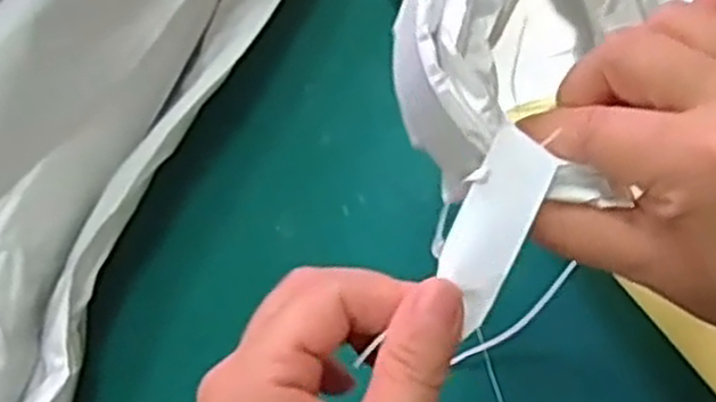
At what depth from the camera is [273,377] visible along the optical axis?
0.232 metres

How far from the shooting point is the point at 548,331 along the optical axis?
1.284ft

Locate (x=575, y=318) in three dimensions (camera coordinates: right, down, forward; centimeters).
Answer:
(9.9, 5.3, 39.1)

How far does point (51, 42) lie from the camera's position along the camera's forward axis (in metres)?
0.365

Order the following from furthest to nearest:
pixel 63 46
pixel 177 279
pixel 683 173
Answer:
pixel 177 279, pixel 63 46, pixel 683 173

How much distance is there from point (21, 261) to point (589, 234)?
24.9cm

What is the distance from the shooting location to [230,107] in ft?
1.461

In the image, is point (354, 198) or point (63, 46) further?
point (354, 198)

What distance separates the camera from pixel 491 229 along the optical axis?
9.91 inches

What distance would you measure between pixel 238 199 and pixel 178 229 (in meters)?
0.032

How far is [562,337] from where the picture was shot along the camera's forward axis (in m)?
0.390

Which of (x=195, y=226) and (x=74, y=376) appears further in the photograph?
(x=195, y=226)

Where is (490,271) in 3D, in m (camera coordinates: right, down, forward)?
(0.038, 0.020, 0.249)

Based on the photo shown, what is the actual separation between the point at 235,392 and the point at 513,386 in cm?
19.0

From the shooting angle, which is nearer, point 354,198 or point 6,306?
point 6,306

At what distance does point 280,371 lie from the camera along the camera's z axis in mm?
233

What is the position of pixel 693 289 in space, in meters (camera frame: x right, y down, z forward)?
(0.100, 0.026, 0.253)

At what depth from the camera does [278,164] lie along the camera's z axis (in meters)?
0.435

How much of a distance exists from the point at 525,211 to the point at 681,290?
5.3cm

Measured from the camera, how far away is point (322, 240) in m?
0.423

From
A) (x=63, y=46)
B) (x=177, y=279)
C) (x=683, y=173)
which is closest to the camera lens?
(x=683, y=173)

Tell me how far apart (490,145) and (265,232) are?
191 mm

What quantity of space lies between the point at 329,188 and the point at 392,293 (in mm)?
187
